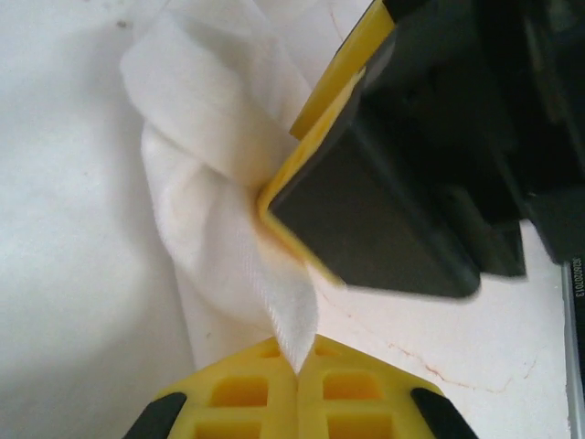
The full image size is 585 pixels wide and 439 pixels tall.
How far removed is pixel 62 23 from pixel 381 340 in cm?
15.8

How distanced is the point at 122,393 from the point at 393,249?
0.240ft

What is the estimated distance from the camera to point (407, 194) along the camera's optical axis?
6.7 centimetres

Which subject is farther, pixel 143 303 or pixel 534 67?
pixel 143 303

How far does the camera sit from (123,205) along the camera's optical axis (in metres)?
0.102

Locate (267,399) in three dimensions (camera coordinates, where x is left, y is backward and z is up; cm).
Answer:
(0.5, -6.7, -3.4)

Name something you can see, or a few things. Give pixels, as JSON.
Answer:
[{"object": "tiny label", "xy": [576, 283]}]

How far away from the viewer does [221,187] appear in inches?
4.02

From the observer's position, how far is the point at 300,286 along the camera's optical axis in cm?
9.0

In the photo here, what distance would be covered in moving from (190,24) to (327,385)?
0.381 ft

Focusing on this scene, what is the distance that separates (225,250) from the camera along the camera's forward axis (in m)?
0.095

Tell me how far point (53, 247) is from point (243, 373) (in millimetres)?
58

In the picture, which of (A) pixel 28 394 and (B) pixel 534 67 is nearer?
(B) pixel 534 67

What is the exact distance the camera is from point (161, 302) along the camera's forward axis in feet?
0.325

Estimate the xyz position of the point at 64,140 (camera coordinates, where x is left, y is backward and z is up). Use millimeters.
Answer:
(63, -99, 22)

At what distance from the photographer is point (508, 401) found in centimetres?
18.4

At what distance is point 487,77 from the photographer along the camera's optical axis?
5.1cm
